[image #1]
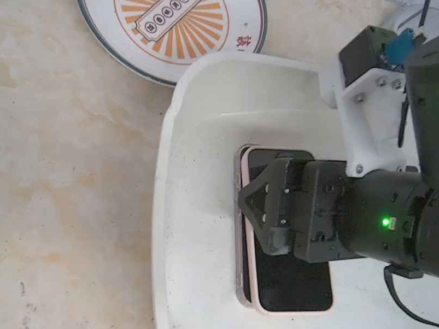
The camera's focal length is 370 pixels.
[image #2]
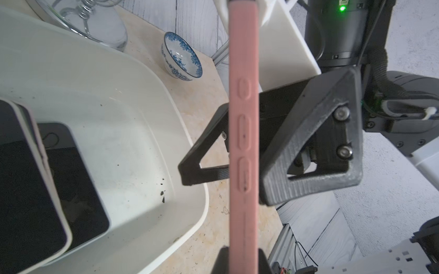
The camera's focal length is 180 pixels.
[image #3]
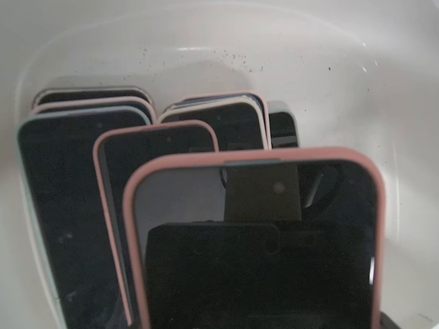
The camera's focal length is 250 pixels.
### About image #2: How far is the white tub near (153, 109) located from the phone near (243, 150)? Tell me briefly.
approx 31.0 cm

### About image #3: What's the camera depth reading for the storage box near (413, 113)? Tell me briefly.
The camera is 23.0 cm from the storage box near (413, 113).

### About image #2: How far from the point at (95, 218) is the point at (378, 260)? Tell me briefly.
Around 45.7 cm, point to point.

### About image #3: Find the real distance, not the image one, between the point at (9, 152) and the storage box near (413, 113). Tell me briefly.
About 33.9 cm.

